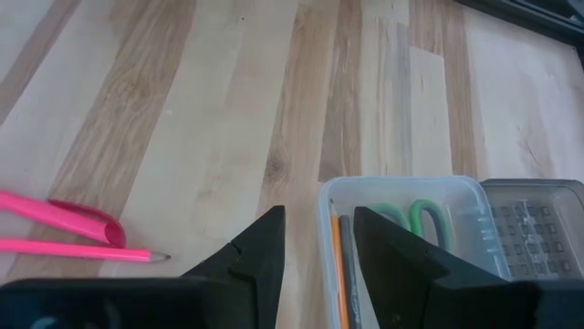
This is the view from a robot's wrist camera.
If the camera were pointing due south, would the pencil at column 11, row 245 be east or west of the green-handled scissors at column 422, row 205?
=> east
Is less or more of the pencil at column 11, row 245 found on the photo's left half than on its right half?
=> more
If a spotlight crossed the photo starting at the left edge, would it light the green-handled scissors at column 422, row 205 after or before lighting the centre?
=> after
